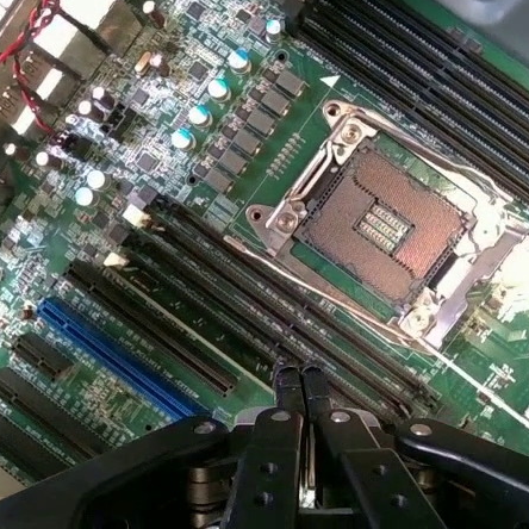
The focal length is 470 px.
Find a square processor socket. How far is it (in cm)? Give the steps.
Location: (378, 222)
Endpoints: (327, 188), (440, 266)
Apparent span = √((440 − 327)² + (266 − 188)²) = 137 px
Actual span ≈ 5.9 cm
Depth = focal length × actual span / apparent span = 470 × 5.9 / 137 = 20.2 cm
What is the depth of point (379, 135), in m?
0.202
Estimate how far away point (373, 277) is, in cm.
20.2
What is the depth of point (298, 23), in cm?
19.2
